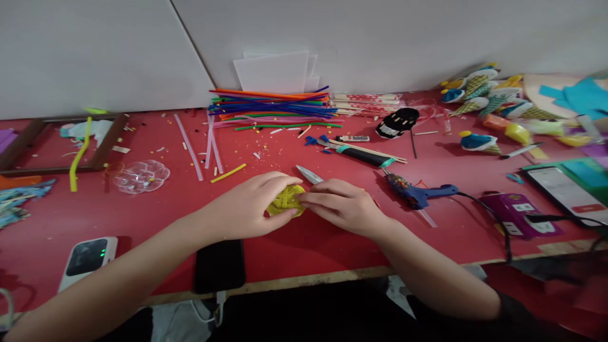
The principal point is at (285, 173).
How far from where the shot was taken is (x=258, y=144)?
1.248 ft

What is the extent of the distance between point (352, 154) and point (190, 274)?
44.7 centimetres

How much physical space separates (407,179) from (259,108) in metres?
0.430

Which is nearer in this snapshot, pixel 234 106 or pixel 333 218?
pixel 333 218

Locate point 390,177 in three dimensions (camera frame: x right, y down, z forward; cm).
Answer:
(22.2, 1.0, 31.5)

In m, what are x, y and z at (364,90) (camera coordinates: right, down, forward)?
(0.241, -0.338, 0.454)

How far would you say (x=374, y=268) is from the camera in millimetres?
257

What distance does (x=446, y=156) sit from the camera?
0.374 meters

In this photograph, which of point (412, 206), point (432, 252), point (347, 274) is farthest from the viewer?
point (412, 206)

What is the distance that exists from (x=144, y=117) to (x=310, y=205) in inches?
21.91

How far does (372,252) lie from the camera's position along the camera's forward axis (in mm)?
267

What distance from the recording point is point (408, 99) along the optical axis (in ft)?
1.547

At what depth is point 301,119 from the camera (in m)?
0.414

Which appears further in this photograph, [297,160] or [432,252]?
[297,160]

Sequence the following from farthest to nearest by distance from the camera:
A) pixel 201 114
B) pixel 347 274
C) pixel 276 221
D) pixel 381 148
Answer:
pixel 201 114 > pixel 381 148 > pixel 347 274 > pixel 276 221

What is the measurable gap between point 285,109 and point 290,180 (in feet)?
1.027

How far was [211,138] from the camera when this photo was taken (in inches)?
15.20

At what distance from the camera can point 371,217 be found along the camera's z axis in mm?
184

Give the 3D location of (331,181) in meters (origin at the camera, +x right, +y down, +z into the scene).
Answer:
(0.063, 0.015, 0.204)

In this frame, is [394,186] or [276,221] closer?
[276,221]

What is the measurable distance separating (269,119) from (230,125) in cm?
10.6

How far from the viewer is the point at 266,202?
0.175 metres

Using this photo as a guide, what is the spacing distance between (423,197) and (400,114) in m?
0.240
